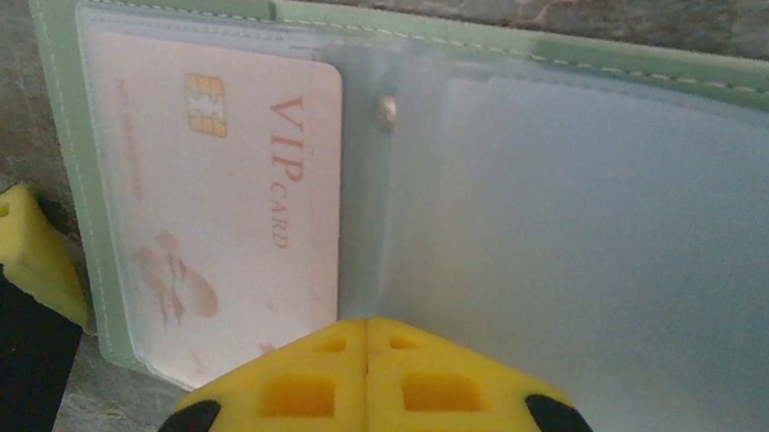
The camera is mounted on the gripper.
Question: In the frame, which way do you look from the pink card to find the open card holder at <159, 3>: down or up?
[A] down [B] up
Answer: B

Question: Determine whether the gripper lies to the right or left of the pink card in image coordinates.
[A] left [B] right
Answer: B

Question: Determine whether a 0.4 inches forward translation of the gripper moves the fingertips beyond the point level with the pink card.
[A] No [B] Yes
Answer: A

